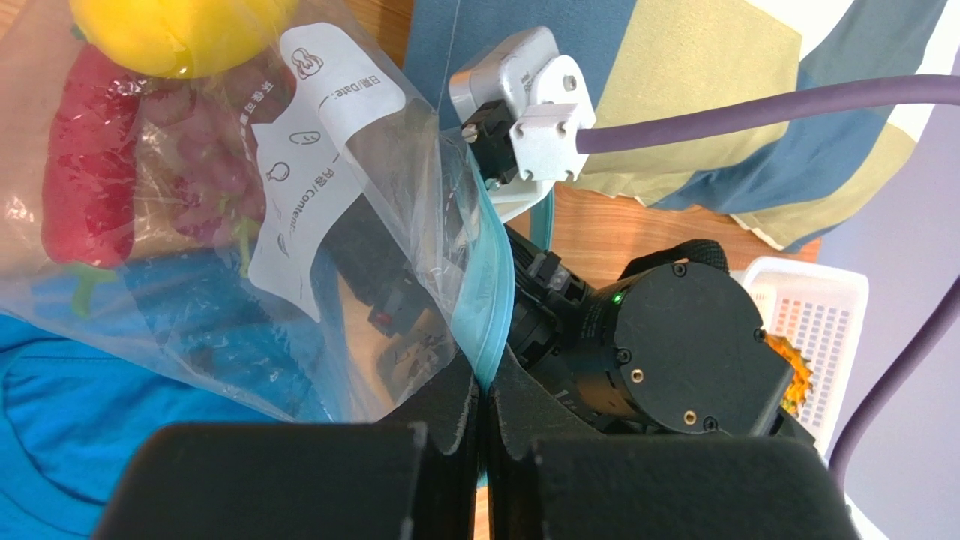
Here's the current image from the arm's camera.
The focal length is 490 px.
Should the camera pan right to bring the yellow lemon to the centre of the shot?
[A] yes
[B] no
B
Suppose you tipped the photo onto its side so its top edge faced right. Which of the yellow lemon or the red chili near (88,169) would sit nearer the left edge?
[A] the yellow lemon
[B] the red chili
B
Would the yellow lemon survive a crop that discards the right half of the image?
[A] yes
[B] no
A
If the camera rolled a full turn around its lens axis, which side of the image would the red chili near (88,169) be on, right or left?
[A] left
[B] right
A
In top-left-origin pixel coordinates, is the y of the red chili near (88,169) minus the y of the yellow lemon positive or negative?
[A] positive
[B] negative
A
